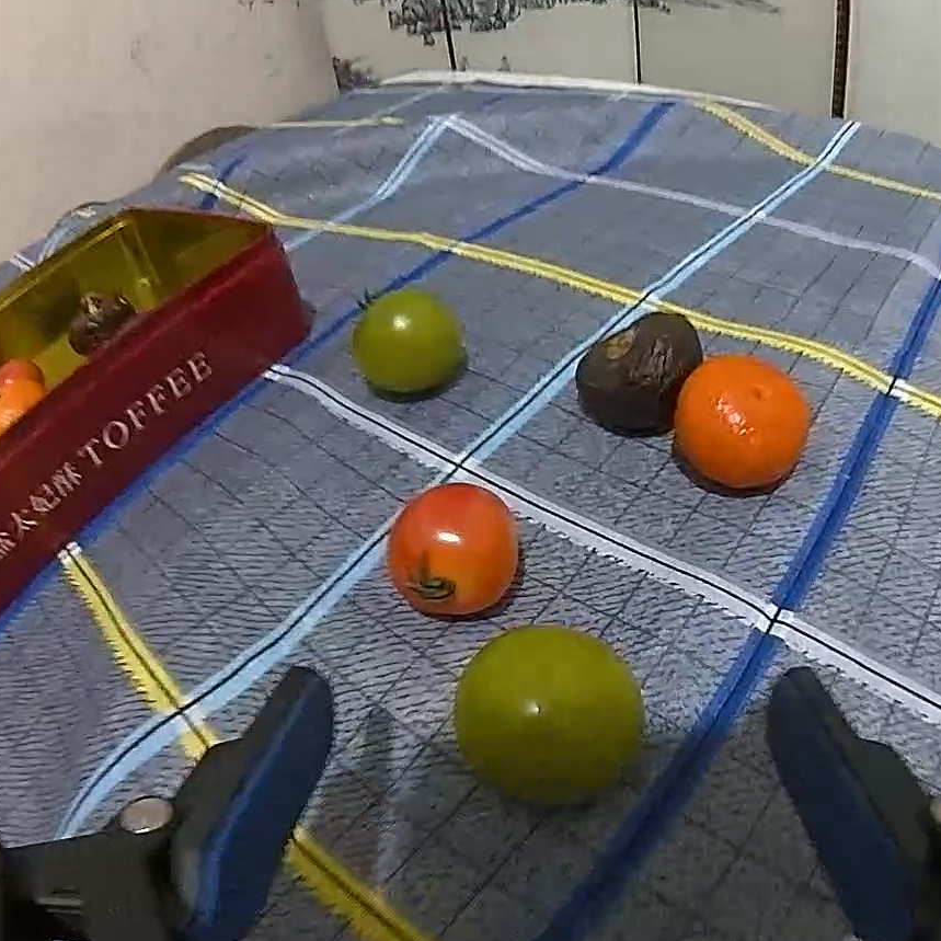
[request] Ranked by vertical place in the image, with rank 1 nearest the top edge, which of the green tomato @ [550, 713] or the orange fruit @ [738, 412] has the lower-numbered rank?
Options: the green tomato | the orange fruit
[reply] the orange fruit
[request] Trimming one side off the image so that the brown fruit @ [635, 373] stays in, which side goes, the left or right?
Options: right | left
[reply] left
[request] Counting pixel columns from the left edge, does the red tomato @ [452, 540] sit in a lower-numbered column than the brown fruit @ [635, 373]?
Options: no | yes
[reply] yes
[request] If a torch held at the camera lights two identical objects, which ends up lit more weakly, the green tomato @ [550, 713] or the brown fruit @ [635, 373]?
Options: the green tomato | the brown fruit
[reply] the brown fruit
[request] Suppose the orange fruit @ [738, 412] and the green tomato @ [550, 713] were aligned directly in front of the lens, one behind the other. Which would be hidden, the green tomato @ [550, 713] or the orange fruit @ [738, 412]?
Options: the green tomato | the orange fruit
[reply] the orange fruit
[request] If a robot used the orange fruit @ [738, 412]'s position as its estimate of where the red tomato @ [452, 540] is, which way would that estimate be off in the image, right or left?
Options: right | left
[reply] right
